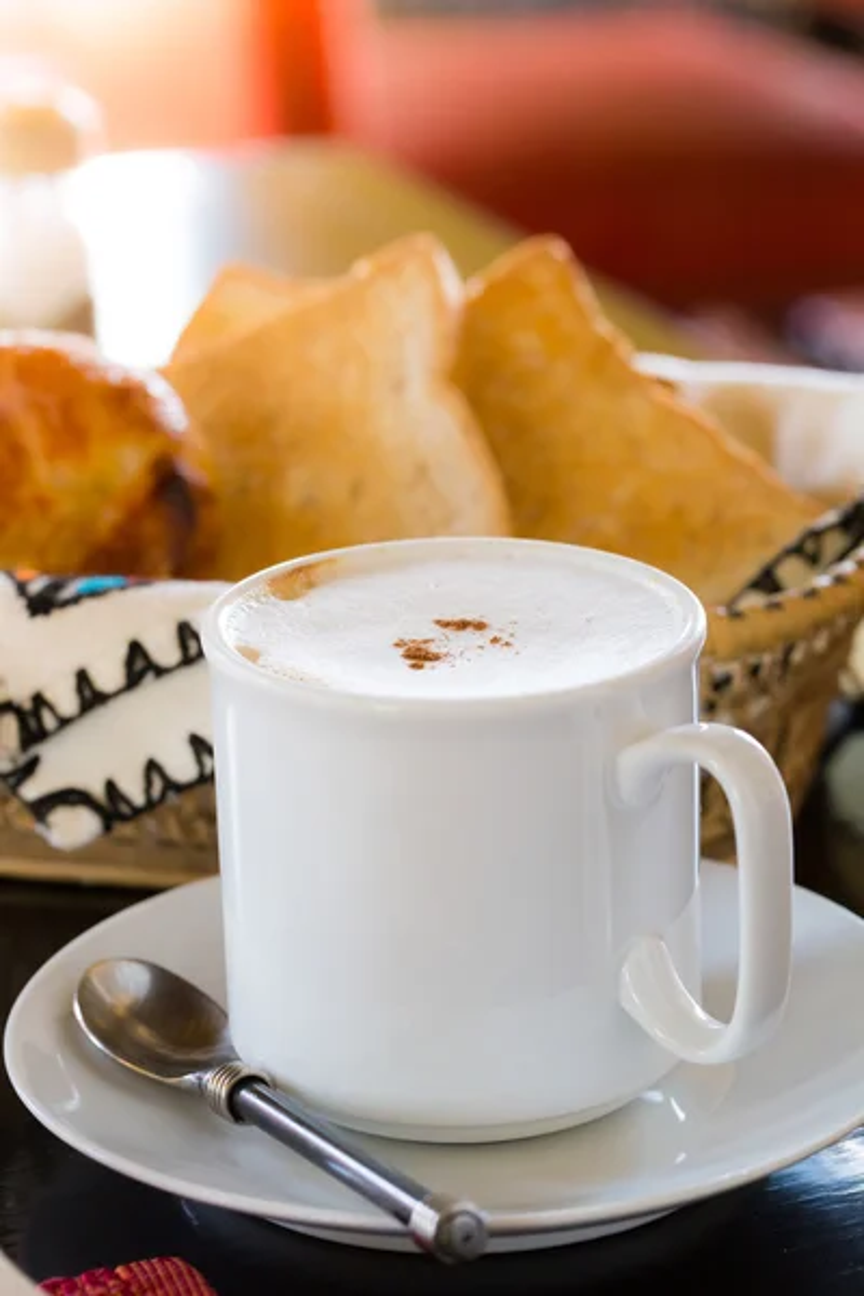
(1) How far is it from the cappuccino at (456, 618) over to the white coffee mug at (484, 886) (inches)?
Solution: Somewhere around 2.2 inches.
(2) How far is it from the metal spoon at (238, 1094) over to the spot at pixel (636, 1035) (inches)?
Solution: Somewhere around 2.6 inches.
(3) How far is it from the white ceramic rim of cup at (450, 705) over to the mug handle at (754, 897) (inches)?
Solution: Somewhere around 2.3 inches.
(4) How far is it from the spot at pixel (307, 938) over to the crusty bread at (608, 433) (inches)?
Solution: Somewhere around 10.5 inches.
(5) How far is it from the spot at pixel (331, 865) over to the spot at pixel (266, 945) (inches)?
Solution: Somewhere around 0.9 inches.
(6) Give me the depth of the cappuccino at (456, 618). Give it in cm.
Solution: The cappuccino at (456, 618) sits about 47.2 centimeters away.
